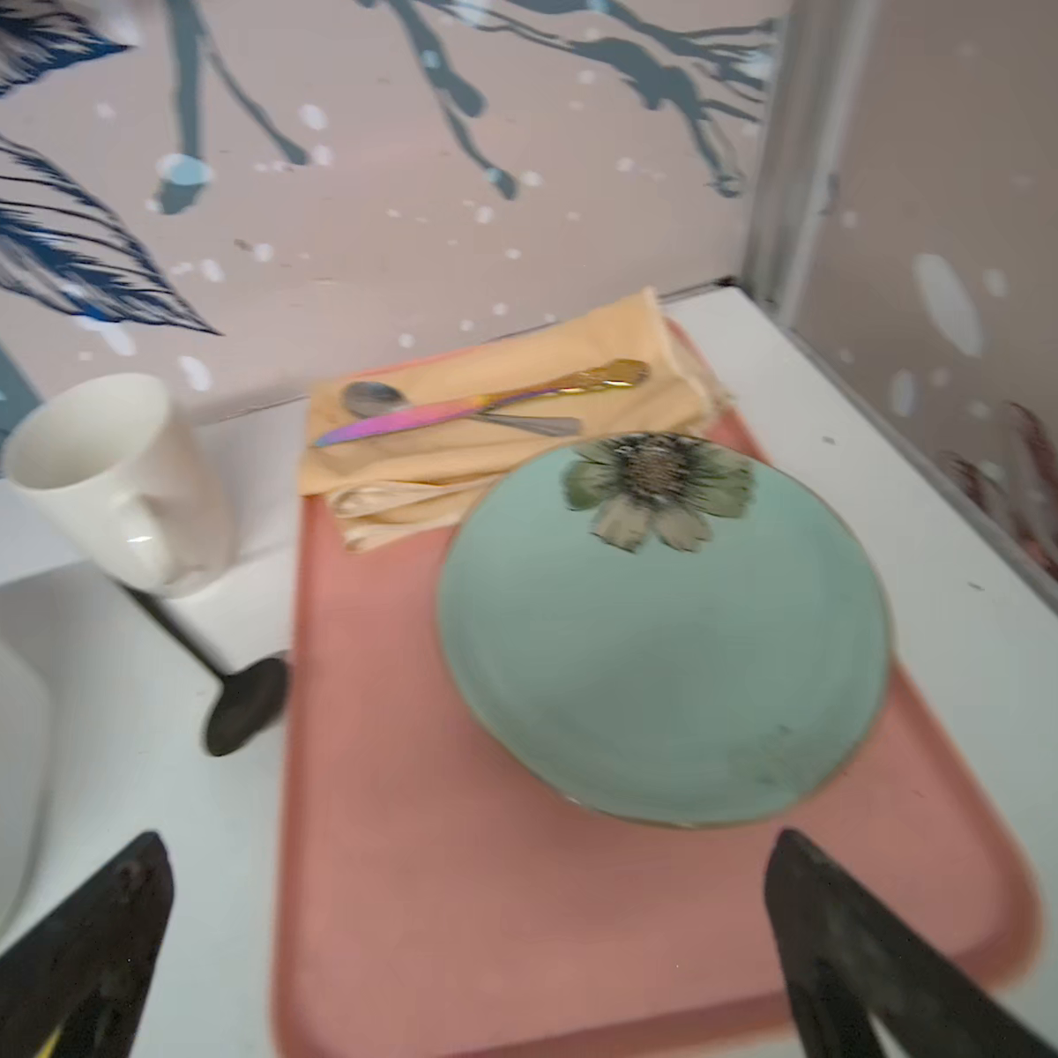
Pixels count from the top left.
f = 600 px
**Question:** To carry something from the iridescent knife at <623, 372> over to the white mug at <130, 523>, which direction in the camera image does the arm travel, left or right?
**Answer:** left

**Question:** If the frame were rotated by one half-turn, where would the iridescent knife at <623, 372> sit relative to the white mug at <130, 523>, right or left?
**Answer:** left

